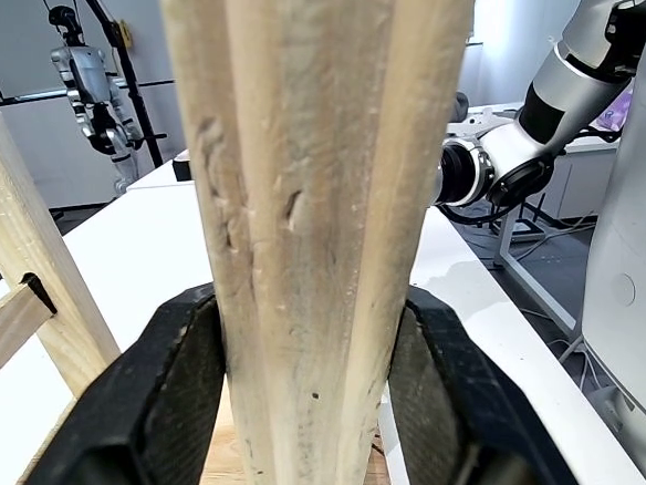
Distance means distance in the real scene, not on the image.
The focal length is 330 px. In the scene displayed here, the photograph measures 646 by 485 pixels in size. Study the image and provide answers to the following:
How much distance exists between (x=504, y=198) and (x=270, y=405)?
0.351m

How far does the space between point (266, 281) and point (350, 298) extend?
17mm

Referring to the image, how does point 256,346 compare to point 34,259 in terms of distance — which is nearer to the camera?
point 256,346

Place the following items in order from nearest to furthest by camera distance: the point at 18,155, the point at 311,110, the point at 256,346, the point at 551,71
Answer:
the point at 311,110, the point at 256,346, the point at 18,155, the point at 551,71

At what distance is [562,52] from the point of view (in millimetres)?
304

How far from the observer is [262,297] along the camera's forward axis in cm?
6.6

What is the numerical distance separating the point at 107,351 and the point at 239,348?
20.4cm

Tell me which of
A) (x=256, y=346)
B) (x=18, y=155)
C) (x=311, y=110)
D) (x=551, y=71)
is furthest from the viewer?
(x=551, y=71)

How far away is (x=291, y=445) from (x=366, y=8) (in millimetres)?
97

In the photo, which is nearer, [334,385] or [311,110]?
[311,110]

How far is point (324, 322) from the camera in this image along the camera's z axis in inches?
2.72

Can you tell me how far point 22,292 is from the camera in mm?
184

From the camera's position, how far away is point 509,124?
0.364 metres

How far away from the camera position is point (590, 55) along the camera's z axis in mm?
286

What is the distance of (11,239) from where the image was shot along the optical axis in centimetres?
18.5

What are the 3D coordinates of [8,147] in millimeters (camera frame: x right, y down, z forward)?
(-170, -51, 179)

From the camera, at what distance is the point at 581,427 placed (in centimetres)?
23.6

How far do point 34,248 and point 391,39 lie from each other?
0.225 m

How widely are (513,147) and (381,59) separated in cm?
35.6

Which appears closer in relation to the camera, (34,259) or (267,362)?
(267,362)

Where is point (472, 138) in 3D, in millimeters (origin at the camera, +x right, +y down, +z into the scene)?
(159, -109, 369)

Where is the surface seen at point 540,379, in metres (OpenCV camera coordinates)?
(0.176, 0.111, 0.271)

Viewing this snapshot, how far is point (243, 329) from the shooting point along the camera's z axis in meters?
0.071
